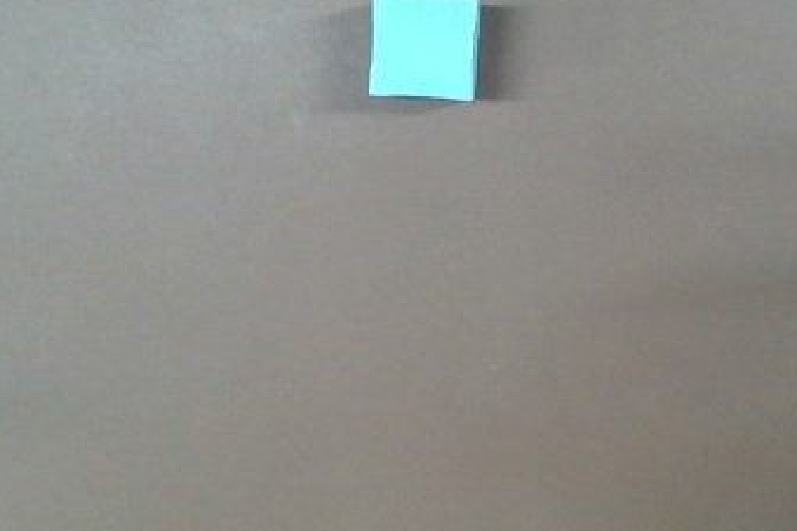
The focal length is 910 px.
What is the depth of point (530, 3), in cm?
57.5
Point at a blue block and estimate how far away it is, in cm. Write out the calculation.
Position in the image: (424, 31)
Endpoints: (374, 43), (475, 49)
Span in the image = sqrt((475 - 374)^2 + (49 - 43)^2) = 101 px
Real span ≈ 5.9 cm
Distance = focal length * real span / span in the image = 910 * 5.9 / 101 = 53.2 cm
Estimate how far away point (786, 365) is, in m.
0.619
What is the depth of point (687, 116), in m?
0.587
